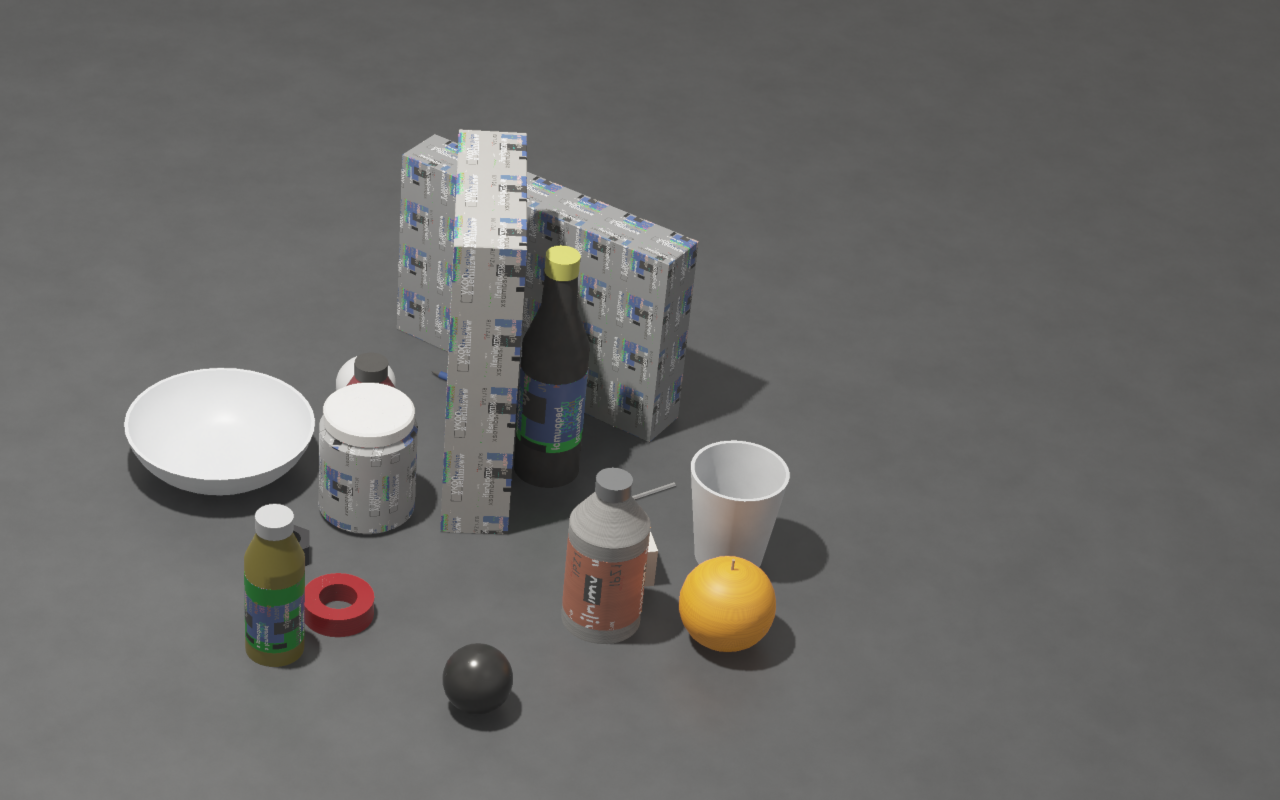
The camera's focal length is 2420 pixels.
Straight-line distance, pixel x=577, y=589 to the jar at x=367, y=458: 0.22 meters.
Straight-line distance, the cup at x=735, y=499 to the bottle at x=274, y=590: 0.40 meters.
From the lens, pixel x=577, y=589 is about 2.00 meters away.
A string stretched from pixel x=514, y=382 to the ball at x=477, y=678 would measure 0.27 meters.
